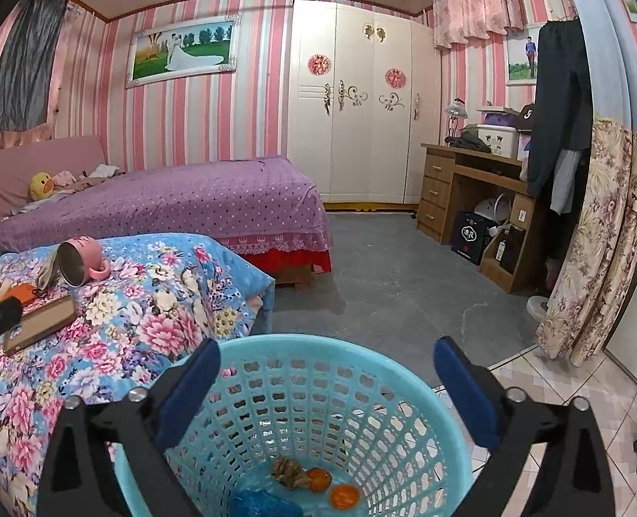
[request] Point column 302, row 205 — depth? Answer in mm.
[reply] 1035
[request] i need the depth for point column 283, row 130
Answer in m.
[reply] 2.684
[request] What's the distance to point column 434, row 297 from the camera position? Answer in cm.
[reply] 123.2
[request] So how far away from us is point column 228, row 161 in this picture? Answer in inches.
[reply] 86.7
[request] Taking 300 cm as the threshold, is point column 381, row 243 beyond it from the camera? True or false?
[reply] False.
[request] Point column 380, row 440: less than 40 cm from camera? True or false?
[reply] True.
